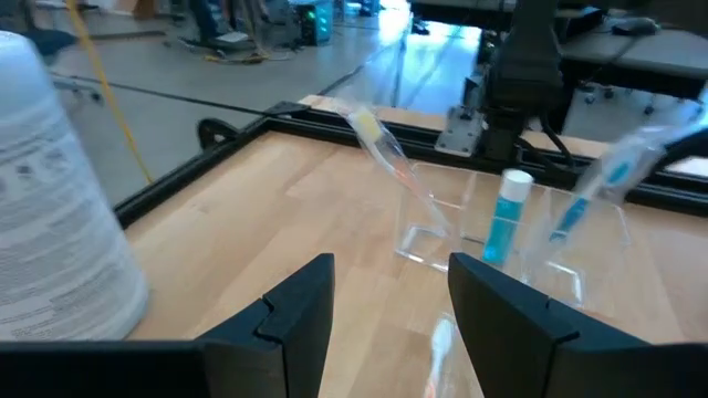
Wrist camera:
Viewed from the camera, which direction does the teal tube at (x=503, y=216) move if it trades places with the pale brush at (x=381, y=144): left or right? left
Which way would a fan aimed from the teal tube at (x=503, y=216) at the pale brush at (x=381, y=144) push the air, right or left as seen by the camera? left
Taking the top-left corner as the origin, which would have the maximum y pixel coordinate, the pale brush at (x=381, y=144) or the teal tube at (x=503, y=216)? the teal tube
If the cup at (x=499, y=239) were pushed directly away from the centre of the photo, which way would it move in the image, left or right? right
